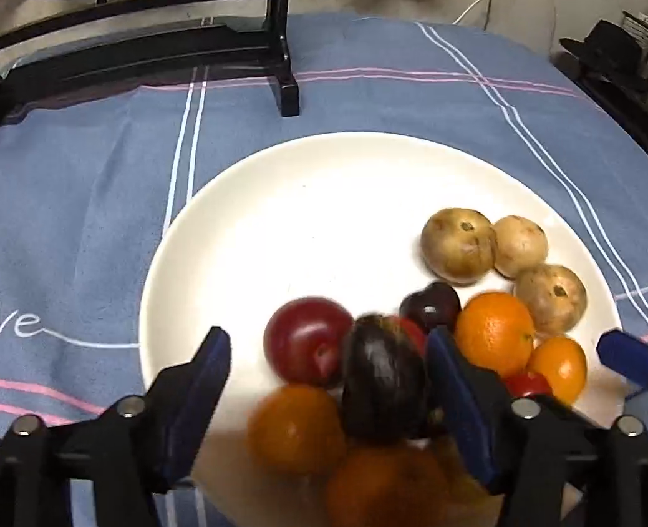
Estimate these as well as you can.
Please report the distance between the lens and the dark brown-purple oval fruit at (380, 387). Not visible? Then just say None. 11.2 centimetres
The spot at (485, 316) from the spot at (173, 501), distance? 16.0 centimetres
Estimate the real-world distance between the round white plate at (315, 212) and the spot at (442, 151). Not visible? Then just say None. 10.0 centimetres
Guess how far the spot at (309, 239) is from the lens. 22.4 centimetres
